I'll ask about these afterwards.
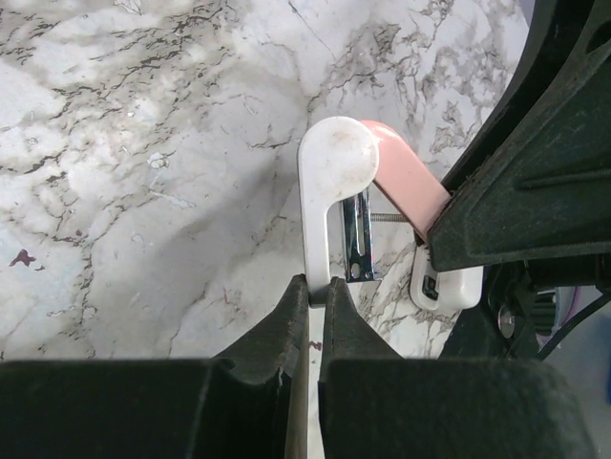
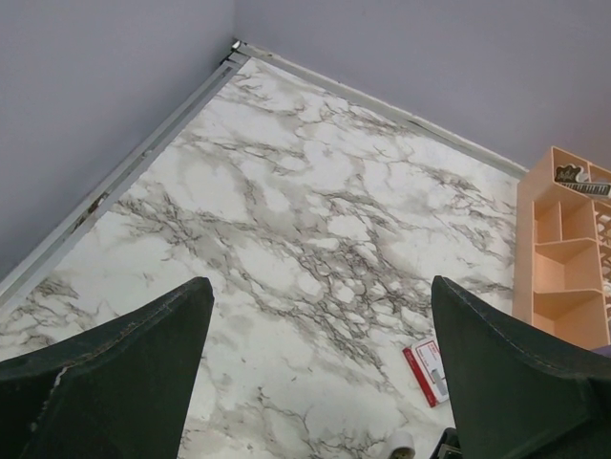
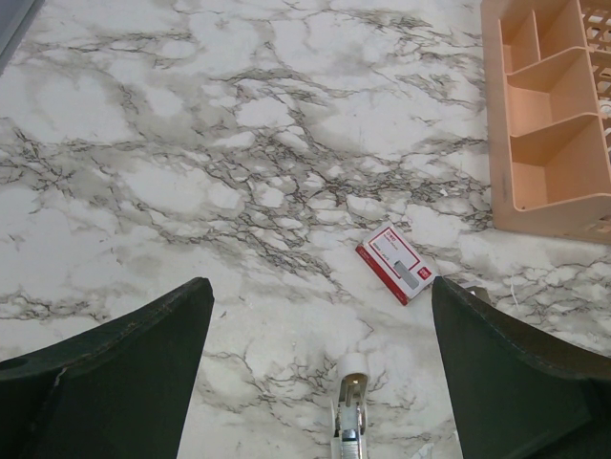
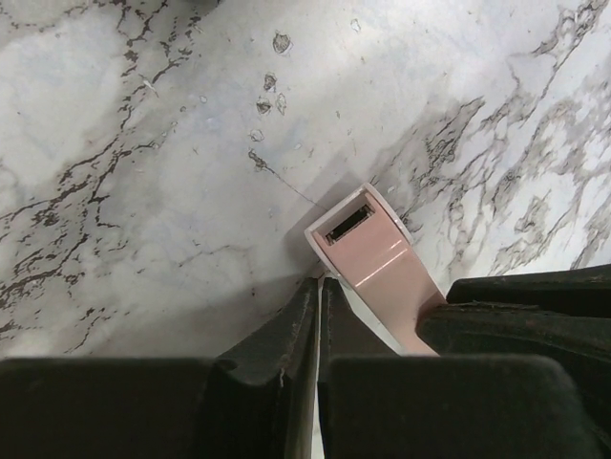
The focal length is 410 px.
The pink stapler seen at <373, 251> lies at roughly 4.9 inches from the camera.
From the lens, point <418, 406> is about 1.2 inches away.
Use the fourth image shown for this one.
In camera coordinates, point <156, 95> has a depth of 4.4 inches.
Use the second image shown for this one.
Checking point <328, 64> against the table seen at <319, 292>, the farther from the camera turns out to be point <328, 64>.
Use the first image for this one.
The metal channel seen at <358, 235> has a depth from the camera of 5.7 inches.
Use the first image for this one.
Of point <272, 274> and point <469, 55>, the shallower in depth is point <272, 274>.
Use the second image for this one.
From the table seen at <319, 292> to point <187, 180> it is 8.7 inches.
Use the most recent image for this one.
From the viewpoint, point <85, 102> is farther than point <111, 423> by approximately 2.8 inches.
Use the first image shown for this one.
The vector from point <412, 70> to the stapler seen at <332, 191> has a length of 9.2 inches.
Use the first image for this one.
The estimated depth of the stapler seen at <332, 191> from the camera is 5.2 inches.
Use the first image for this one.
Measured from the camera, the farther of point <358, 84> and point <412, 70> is point <412, 70>.
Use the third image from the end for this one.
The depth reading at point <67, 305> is 16.8 inches.
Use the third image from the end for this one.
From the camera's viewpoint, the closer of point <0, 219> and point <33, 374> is point <33, 374>.
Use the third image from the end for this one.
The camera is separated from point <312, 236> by 20.9 inches.
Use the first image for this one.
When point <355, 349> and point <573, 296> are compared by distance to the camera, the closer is point <355, 349>.
